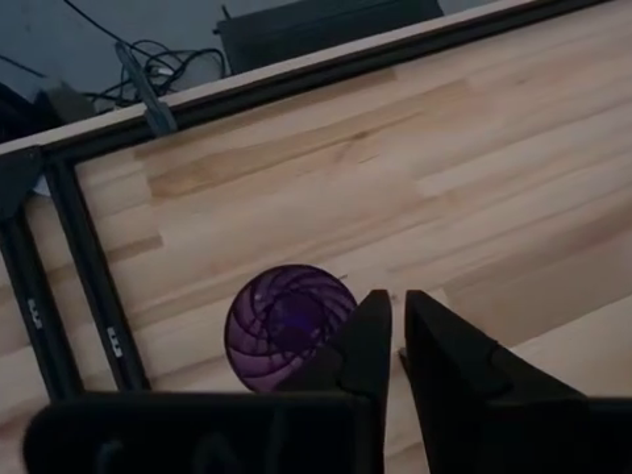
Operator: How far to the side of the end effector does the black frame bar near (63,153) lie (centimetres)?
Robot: 29.9 cm left
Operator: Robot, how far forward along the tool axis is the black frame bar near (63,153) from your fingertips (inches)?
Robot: 12.4 in
